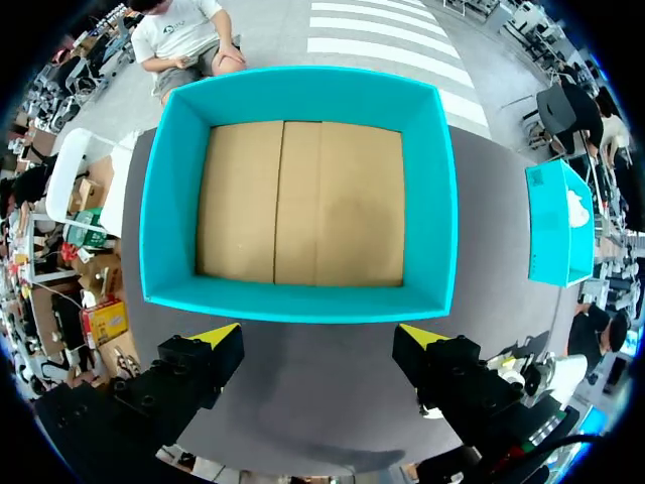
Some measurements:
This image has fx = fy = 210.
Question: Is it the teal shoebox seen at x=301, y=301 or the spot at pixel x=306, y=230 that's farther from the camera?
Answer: The spot at pixel x=306, y=230

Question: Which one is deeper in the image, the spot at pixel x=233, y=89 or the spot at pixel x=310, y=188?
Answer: The spot at pixel x=310, y=188

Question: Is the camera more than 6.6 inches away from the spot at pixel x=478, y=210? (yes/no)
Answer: Yes

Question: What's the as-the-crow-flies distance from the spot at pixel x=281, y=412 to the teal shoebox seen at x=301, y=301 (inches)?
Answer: 12.2 inches

